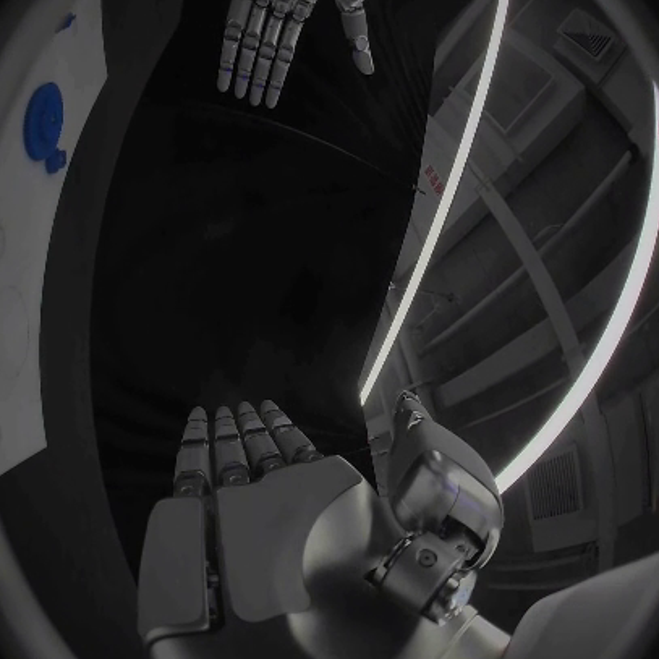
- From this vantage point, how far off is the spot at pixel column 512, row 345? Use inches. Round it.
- It's 88in away.
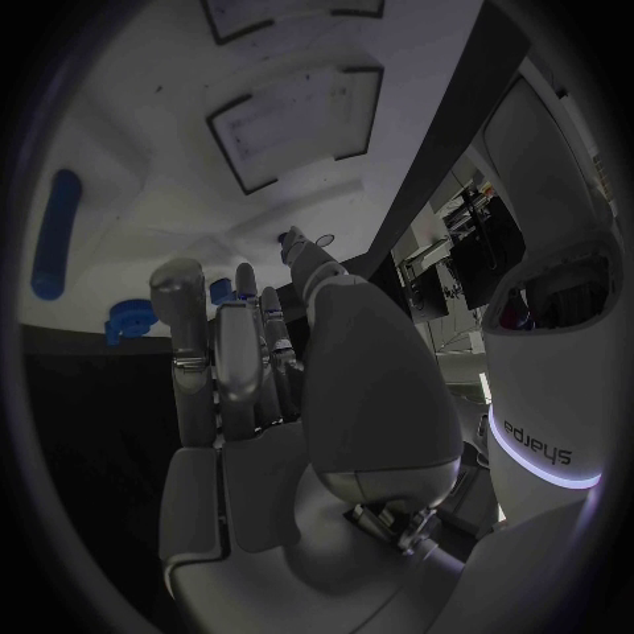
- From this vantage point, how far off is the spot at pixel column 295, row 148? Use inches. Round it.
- It's 3in away.
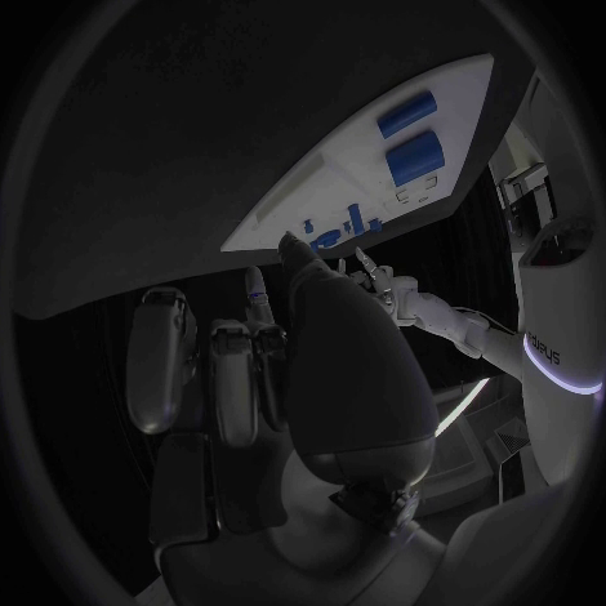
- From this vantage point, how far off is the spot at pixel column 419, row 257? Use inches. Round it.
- It's 43in away.
